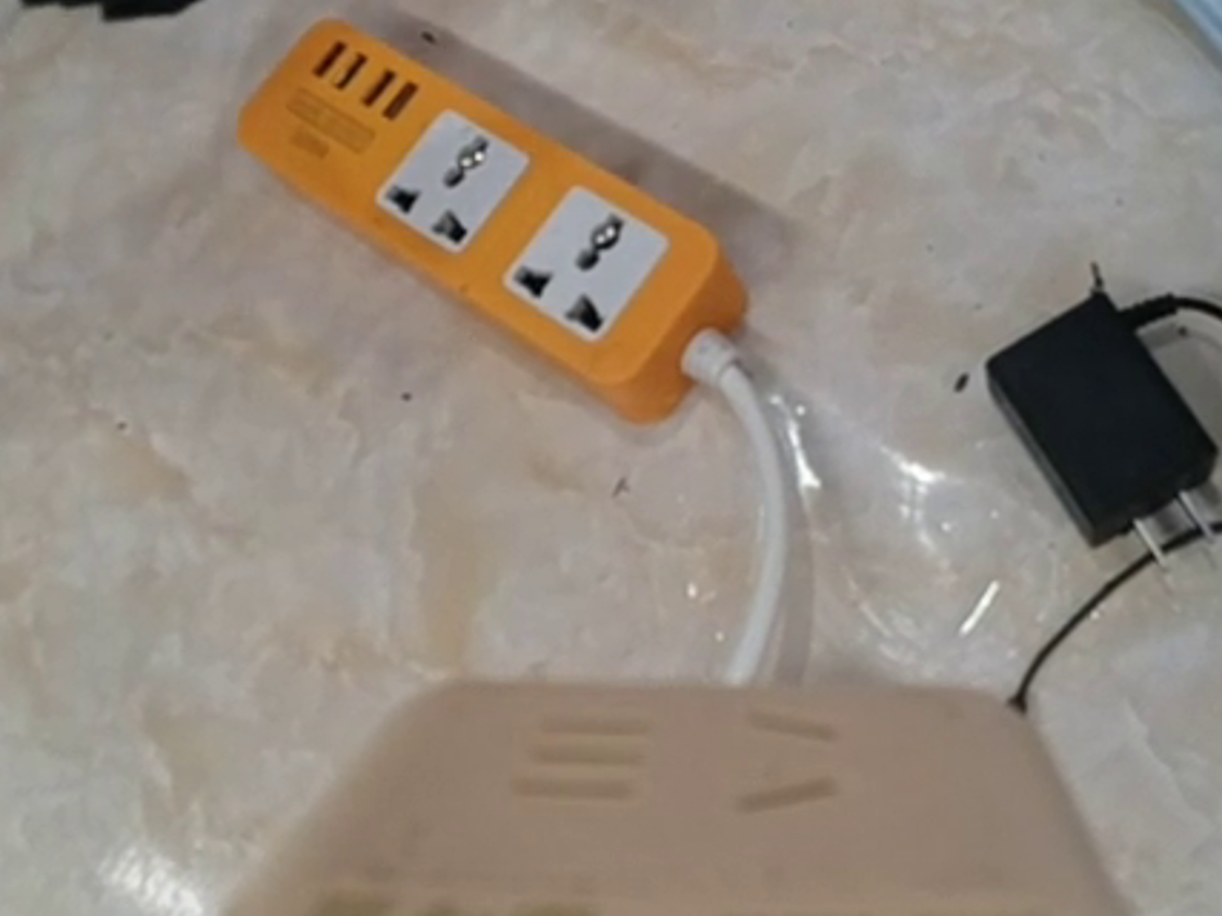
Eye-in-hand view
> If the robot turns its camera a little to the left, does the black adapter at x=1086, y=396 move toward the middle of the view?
no
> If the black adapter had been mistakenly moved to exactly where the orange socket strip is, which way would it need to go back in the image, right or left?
right
